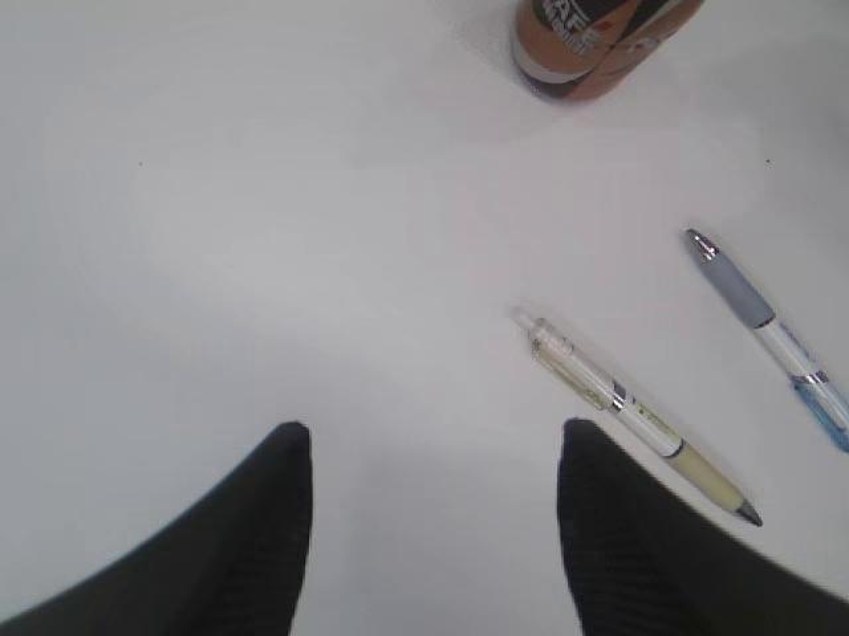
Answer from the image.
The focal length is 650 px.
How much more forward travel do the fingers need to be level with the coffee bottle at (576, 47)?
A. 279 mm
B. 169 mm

B.

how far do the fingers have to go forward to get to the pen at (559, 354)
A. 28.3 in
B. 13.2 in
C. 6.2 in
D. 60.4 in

C.

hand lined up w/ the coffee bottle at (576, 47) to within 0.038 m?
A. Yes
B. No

B.

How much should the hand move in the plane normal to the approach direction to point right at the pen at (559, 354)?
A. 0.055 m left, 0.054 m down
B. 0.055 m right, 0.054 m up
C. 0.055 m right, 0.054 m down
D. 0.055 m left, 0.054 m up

C.

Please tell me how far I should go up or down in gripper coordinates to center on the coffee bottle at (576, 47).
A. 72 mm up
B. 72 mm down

A.

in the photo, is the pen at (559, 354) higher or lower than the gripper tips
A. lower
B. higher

B.

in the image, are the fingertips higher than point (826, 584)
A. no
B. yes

B.

